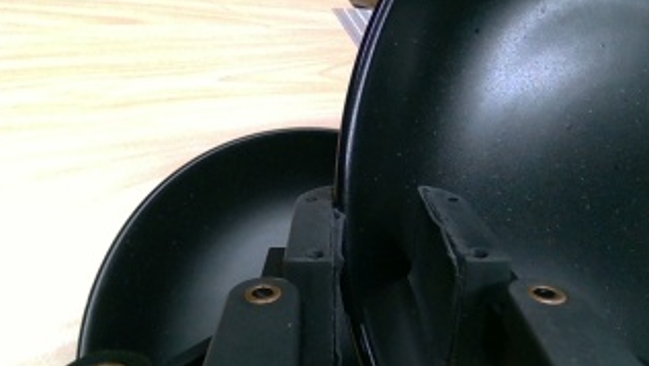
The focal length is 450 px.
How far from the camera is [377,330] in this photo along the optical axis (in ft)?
0.312

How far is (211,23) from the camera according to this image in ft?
1.040

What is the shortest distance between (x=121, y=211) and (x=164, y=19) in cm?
15.2

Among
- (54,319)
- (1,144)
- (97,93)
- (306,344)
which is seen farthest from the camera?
(97,93)

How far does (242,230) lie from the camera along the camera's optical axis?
20.5 centimetres

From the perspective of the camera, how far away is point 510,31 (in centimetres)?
14.0

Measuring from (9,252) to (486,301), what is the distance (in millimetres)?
193

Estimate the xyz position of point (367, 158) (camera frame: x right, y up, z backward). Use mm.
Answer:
(11, 6, -110)

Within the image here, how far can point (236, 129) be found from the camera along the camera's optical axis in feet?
0.872

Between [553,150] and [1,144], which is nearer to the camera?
[553,150]

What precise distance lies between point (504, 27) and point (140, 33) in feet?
0.758

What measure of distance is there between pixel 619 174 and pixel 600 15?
56 millimetres

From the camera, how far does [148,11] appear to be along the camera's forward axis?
0.993ft

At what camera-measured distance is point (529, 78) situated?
14.5cm

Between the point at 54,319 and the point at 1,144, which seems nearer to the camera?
the point at 54,319

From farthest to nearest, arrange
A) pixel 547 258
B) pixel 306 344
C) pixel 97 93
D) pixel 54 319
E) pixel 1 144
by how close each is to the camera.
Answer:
pixel 97 93 > pixel 1 144 > pixel 54 319 > pixel 547 258 > pixel 306 344

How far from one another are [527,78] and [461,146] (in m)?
0.034

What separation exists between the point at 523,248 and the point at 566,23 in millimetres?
76

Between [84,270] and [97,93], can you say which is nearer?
[84,270]

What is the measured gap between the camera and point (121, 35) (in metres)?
0.281

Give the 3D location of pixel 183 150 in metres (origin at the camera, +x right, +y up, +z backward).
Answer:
(-0.076, 0.017, -0.245)

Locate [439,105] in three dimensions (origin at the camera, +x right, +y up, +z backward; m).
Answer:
(0.034, 0.023, -0.131)

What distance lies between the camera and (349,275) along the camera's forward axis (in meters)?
0.095
